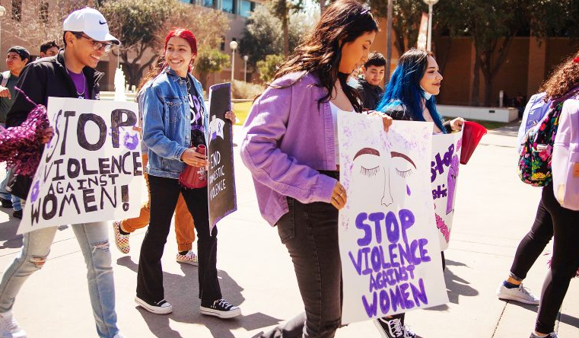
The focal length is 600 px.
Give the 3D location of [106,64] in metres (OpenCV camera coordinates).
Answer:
(-15.42, -8.87, 51.23)

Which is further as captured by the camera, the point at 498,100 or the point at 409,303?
the point at 498,100

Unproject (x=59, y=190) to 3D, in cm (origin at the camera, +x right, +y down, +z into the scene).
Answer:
(-125, 12, 335)

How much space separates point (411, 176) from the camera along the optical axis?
294 cm

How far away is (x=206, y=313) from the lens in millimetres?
4194

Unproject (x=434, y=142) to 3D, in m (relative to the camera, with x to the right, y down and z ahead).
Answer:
(0.99, -0.18, 4.04)

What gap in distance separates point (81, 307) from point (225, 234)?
2191 millimetres

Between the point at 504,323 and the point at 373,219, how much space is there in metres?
1.88

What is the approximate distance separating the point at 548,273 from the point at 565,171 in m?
0.74

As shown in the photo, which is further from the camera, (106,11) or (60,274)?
(106,11)

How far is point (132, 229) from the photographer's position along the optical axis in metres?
5.41

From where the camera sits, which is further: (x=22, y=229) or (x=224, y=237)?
(x=224, y=237)

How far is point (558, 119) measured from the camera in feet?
12.1

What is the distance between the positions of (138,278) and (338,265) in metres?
2.09

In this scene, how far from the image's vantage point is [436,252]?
9.62ft

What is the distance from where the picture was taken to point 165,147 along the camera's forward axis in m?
3.95

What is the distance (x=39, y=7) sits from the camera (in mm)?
39106

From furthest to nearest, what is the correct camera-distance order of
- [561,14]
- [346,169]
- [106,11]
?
[106,11]
[561,14]
[346,169]

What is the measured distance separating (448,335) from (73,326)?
241 centimetres

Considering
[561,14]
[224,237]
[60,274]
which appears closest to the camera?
[60,274]

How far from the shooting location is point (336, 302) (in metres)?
2.60

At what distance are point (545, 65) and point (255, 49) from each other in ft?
101

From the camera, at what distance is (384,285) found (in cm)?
275
